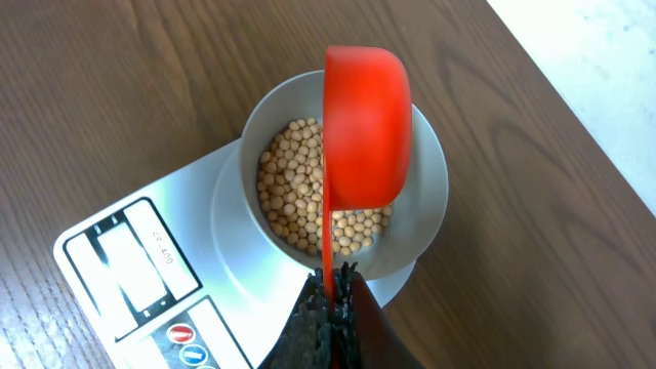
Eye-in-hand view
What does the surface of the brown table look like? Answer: It has a dark wood-grain pattern with curved lines and streaks.
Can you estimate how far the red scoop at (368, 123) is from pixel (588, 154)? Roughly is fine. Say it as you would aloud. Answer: Fifteen inches
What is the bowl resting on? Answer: A kitchen scale
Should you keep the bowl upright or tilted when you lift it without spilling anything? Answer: Upright
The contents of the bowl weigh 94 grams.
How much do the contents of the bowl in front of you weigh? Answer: 94 grams
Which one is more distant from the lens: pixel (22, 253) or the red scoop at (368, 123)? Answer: Pixel (22, 253)
